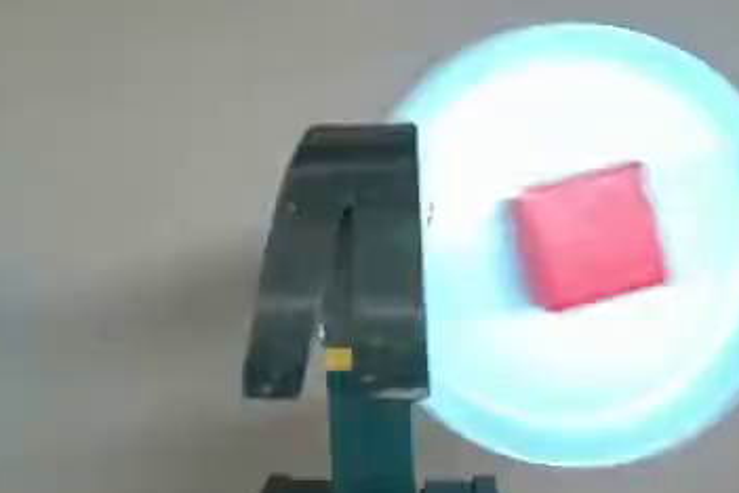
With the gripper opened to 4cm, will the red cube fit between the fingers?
No
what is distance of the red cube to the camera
30.9cm
